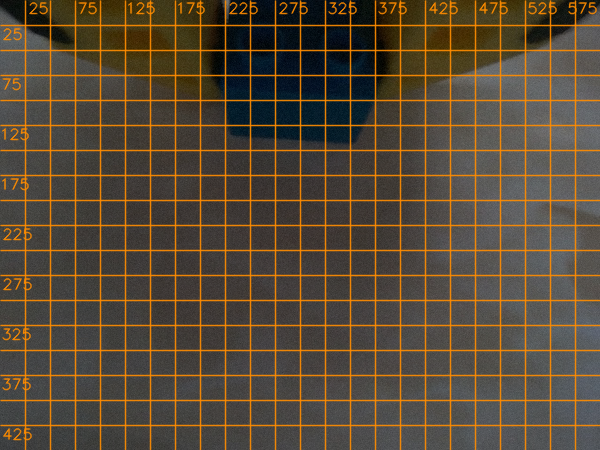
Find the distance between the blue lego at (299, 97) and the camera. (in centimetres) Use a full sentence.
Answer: Measured from the camera, the blue lego at (299, 97) is 7cm away.
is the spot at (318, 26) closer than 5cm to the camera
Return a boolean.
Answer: false
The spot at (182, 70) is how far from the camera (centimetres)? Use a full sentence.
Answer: The image puts the spot at (182, 70) at a depth of 7cm.
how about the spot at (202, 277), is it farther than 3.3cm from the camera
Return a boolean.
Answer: true
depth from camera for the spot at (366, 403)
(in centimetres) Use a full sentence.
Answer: The spot at (366, 403) lies at roughly 8cm from the camera.
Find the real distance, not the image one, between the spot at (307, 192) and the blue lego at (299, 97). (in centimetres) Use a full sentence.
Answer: A straight line from the spot at (307, 192) to the blue lego at (299, 97) would be 2cm long.
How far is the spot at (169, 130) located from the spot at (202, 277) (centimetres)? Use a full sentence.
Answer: Going straight from the spot at (169, 130) to the spot at (202, 277) covers 4cm.
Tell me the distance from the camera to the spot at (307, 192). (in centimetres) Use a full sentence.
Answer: The distance from the camera to the spot at (307, 192) comes out to 9cm.
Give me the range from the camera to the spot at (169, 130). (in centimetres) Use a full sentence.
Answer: As far as I can tell, the spot at (169, 130) is 9cm from the camera.
